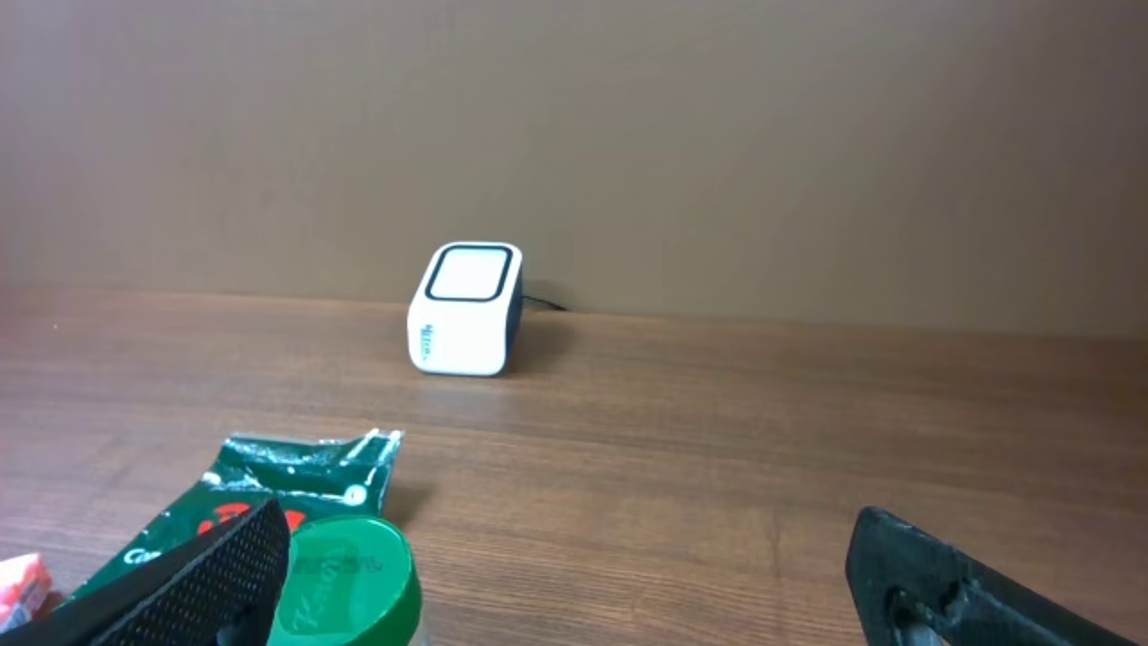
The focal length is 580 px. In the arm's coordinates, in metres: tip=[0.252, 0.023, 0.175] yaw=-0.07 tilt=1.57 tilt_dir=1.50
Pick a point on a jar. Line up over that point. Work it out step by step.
Jar: pixel (352, 591)
Where the gripper would land: below the picture
Offset right in the picture ≈ -0.061 m
Offset up in the picture ≈ 0.044 m
Picture right, in the arm's axes = (cos(yaw), sin(yaw)) = (cos(-0.07), sin(-0.07)) = (0.998, -0.070)
Picture up, in the arm's axes = (-sin(yaw), cos(yaw)) = (0.070, 0.998)
Move = offset right × picture right + offset up × picture up = -0.061 × (0.998, -0.070) + 0.044 × (0.070, 0.998) = (-0.058, 0.048) m
New position = tip + move = (0.252, 0.023) + (-0.058, 0.048) = (0.194, 0.071) m
Length of the move = √((-0.058)² + 0.048²) = 0.075 m
Lined up before the move (within 0.02 m)? 0.075 ≥ 0.02, so no
